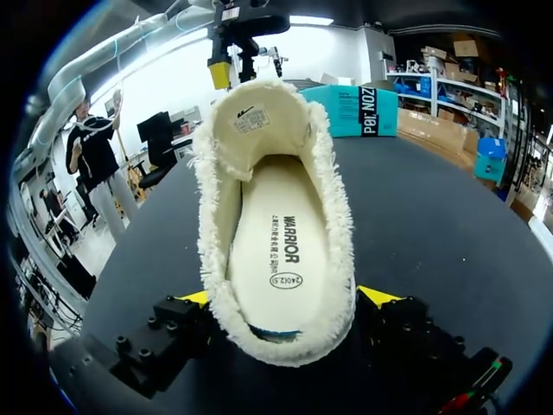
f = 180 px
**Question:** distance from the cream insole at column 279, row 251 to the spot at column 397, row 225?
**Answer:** approximately 12.5 centimeters

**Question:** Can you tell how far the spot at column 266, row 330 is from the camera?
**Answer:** approximately 6.4 centimeters

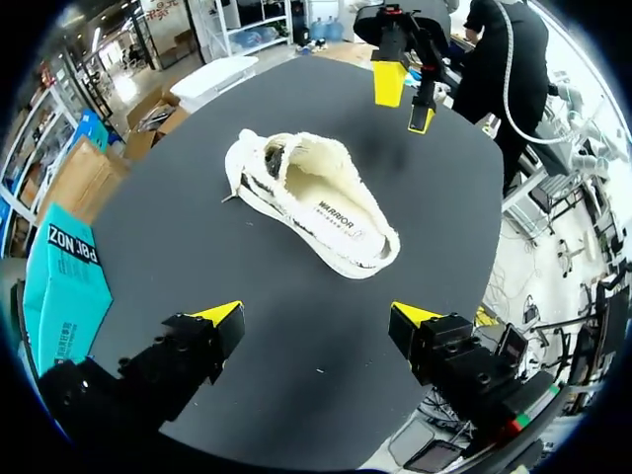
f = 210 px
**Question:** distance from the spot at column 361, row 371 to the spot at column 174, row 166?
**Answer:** approximately 45.0 centimeters

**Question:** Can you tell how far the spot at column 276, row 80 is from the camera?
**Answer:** approximately 43.3 centimeters

